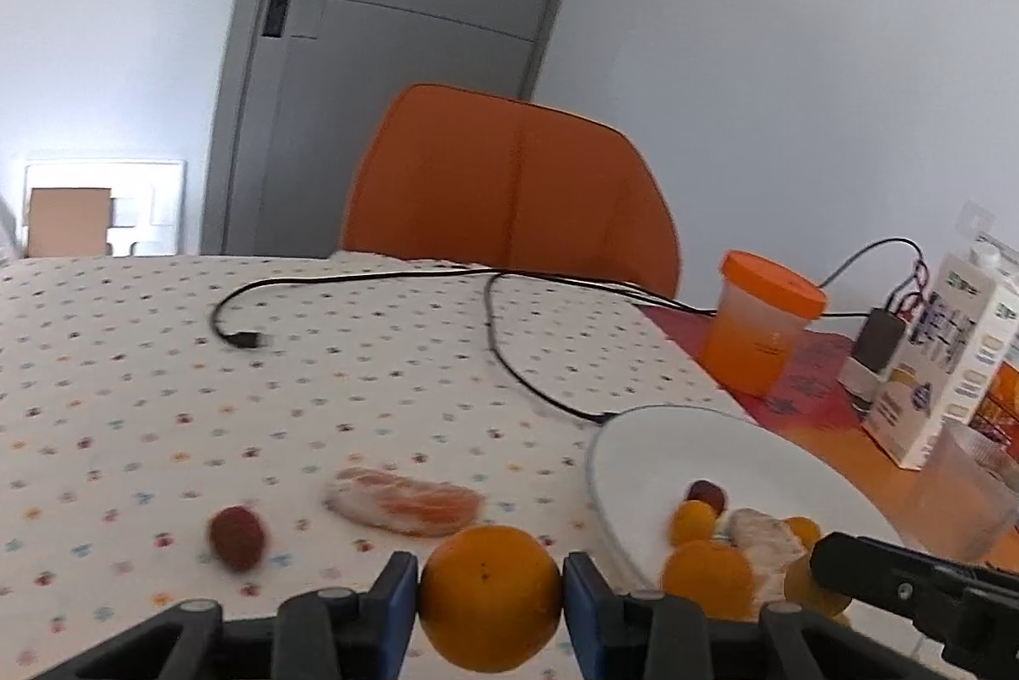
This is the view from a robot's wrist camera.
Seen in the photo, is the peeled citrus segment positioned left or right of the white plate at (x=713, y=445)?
Left.

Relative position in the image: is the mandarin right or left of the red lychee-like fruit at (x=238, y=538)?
Right.

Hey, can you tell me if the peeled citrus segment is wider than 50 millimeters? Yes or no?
No.

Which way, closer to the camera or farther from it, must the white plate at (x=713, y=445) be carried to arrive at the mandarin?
Closer.

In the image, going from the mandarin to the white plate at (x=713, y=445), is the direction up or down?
Up.

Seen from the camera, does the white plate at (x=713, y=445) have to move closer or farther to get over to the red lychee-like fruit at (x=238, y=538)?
Closer.

